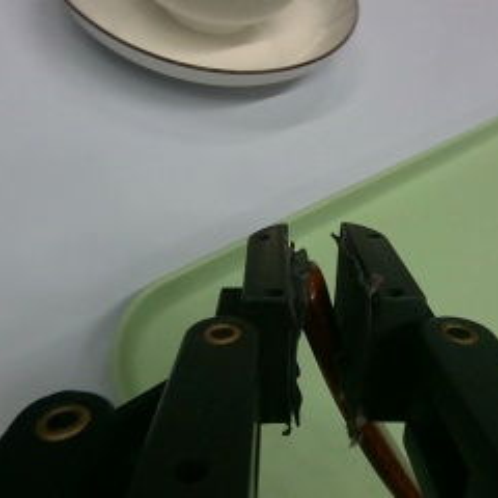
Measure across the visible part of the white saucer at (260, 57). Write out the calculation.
True size ≈ 12.9 cm
Opposite edges: (102, 43), (343, 43)
Apparent size = 343 - 102 = 241 px
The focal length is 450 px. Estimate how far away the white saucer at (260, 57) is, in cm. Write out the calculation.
Depth = focal length · true size / apparent size = 450 · 12.9 / 241 = 24.1 cm
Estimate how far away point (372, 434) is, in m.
0.088
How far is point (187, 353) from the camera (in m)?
0.066
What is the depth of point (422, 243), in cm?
23.1
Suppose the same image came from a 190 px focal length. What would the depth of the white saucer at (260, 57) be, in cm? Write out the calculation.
Depth = focal length · true size / apparent size = 190 · 12.9 / 241 = 10.2 cm
